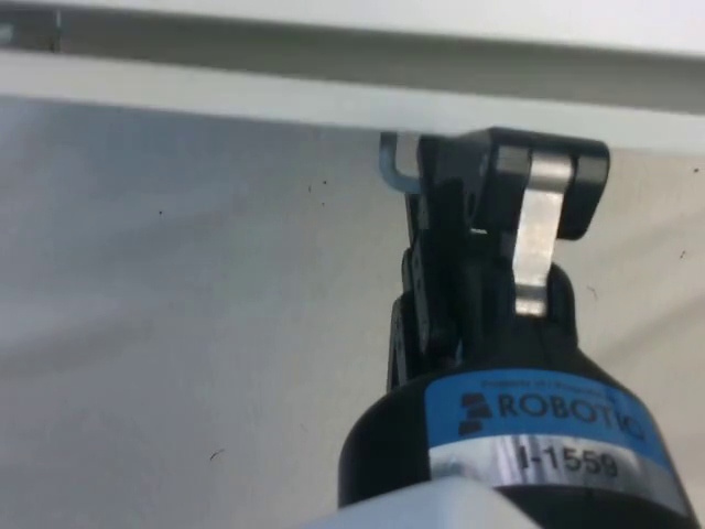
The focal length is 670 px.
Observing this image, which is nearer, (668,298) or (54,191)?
(54,191)

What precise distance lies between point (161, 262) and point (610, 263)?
0.373 metres

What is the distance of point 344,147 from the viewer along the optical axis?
525 mm

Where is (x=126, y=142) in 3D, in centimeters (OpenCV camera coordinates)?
(-17.4, -10.2, 51.2)

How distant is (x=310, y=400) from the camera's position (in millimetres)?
590

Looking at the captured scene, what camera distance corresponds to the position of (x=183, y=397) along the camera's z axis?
581 millimetres

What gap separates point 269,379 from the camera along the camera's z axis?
0.582 meters

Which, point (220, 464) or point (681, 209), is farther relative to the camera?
point (220, 464)

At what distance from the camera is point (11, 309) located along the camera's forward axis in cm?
54.5

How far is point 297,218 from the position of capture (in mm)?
540

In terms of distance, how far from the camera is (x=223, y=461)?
0.603m

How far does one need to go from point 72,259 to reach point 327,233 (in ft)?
0.669

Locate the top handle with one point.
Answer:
(396, 165)

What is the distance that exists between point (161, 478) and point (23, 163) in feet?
0.959

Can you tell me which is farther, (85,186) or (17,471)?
(17,471)

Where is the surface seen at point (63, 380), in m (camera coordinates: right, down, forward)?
(-0.245, 0.088, 0.568)

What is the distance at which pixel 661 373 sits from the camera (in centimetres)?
60.2

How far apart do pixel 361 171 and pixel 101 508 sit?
1.254 ft
